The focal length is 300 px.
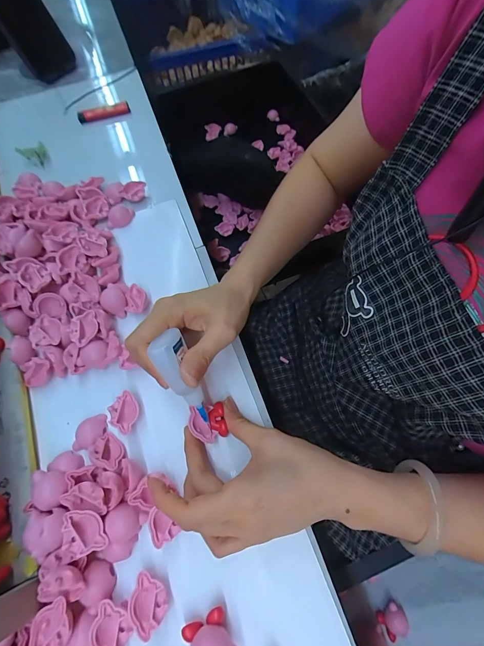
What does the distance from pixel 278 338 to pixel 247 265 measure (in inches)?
6.08

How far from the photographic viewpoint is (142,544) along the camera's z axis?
0.26m

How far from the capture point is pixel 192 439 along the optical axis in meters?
0.27

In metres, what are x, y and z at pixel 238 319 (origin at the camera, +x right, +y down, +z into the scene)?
(-0.003, -0.003, 0.262)

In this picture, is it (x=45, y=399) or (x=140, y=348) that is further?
(x=45, y=399)

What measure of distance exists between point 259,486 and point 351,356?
14.9cm

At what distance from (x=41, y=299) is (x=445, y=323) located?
363 millimetres

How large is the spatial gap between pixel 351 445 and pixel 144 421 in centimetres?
23.9

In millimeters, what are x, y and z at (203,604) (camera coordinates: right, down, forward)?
(-30, 216, 234)

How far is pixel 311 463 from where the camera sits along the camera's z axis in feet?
0.76

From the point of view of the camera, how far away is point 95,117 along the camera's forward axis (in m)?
0.49

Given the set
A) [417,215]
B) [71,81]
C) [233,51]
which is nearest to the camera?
[417,215]

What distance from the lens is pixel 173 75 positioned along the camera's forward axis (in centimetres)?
143.4

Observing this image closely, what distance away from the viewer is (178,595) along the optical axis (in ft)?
0.79

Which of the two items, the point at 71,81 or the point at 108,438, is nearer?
the point at 108,438

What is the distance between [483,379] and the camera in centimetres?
19.0

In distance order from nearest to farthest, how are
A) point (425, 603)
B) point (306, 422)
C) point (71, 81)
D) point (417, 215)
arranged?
1. point (417, 215)
2. point (306, 422)
3. point (425, 603)
4. point (71, 81)

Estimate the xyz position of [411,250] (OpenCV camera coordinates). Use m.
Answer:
(0.129, -0.055, 0.231)

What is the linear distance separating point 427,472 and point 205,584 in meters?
0.20

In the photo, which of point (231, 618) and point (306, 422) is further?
point (306, 422)

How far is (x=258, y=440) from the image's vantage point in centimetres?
25.3

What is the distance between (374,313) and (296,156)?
21.67 inches

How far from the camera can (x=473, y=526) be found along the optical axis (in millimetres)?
229
